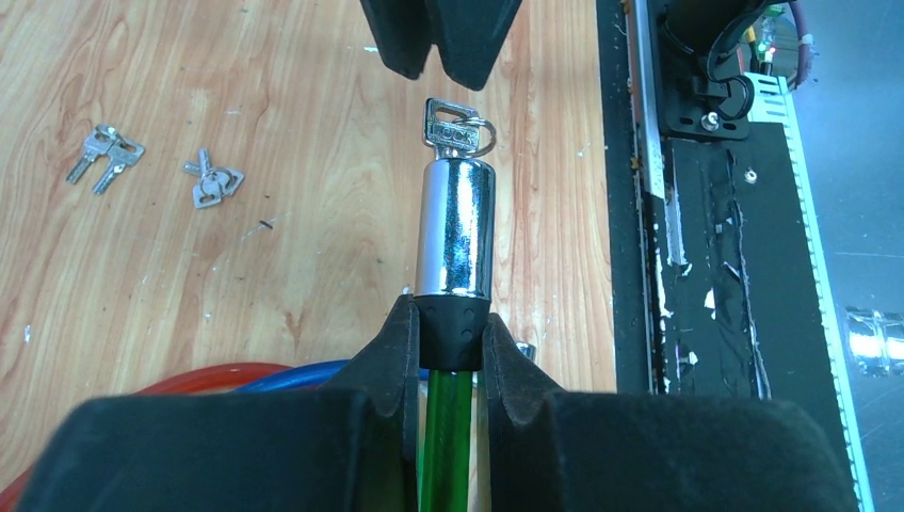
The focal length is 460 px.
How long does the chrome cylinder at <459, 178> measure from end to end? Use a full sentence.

At full length, the chrome cylinder at <459, 178> measures close to 3.8 cm.

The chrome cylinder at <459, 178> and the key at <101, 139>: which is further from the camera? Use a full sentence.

Given the chrome cylinder at <459, 178> and the key at <101, 139>, the farther one from the lens is the key.

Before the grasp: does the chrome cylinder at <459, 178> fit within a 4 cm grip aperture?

yep

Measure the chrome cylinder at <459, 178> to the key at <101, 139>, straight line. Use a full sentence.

The real-world distance between the chrome cylinder at <459, 178> and the key at <101, 139> is approximately 30.1 cm.

